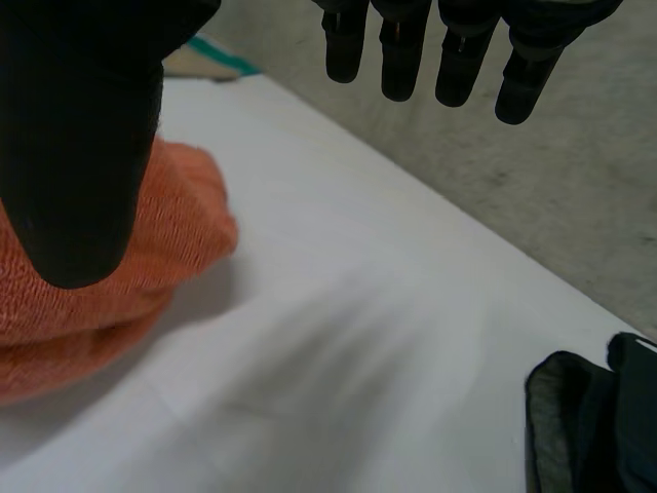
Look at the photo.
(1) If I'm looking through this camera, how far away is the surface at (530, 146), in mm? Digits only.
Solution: 570
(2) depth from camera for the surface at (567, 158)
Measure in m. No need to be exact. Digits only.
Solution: 0.55
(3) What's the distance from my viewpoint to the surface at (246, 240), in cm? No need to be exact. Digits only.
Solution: 35
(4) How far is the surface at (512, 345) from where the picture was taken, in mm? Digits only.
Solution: 393
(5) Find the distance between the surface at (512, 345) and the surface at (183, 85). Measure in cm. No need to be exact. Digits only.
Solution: 55
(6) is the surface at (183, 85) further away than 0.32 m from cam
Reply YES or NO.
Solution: YES
